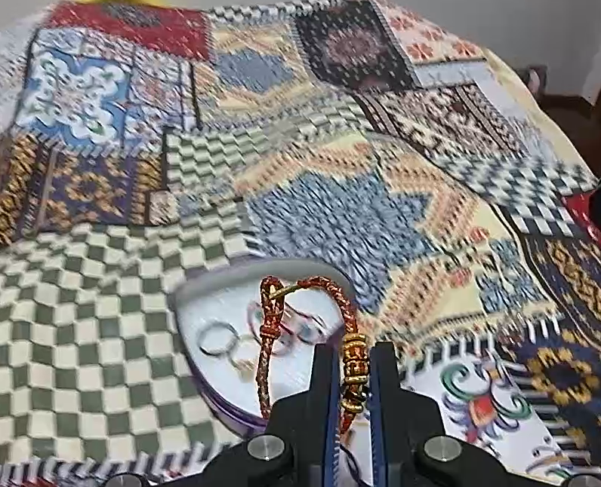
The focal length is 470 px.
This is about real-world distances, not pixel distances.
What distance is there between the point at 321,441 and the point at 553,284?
0.26 m

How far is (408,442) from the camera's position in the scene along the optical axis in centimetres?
8.2

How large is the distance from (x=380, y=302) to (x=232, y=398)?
110 mm

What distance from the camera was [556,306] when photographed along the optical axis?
0.26 meters

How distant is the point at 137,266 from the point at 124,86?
277 mm

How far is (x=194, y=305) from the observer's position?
25.5 cm

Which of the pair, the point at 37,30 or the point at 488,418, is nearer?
the point at 488,418

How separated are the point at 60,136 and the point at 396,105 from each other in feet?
1.19

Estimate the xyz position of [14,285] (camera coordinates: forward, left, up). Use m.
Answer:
(0.267, 0.192, -0.027)

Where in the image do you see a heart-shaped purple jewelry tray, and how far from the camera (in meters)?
(225,284), 0.265 meters

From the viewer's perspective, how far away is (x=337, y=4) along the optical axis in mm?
723

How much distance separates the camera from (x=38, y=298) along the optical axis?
0.861 ft

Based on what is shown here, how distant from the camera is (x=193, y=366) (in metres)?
0.22

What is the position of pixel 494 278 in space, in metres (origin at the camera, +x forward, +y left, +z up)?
(0.267, -0.119, -0.022)

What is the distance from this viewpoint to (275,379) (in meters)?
0.22

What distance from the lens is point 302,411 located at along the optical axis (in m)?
0.09

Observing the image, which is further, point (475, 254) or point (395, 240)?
point (395, 240)

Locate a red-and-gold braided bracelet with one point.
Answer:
[315,318]

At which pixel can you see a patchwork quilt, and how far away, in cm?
(433,224), 30.6 cm

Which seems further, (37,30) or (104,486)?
(37,30)
